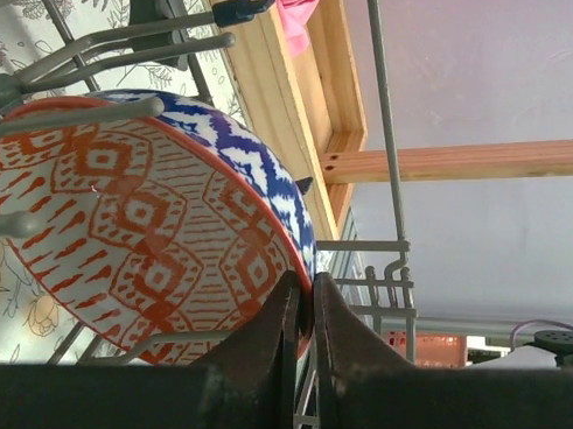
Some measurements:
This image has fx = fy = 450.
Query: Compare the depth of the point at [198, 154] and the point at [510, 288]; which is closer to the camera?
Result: the point at [198, 154]
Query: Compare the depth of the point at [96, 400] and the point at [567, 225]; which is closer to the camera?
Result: the point at [96, 400]
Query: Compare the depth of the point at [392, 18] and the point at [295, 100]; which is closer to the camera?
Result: the point at [295, 100]
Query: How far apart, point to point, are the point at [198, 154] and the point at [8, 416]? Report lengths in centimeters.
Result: 9.0 cm
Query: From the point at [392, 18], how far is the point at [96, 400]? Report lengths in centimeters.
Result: 58.7 cm
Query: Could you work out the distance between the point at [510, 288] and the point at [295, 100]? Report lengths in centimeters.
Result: 58.9 cm
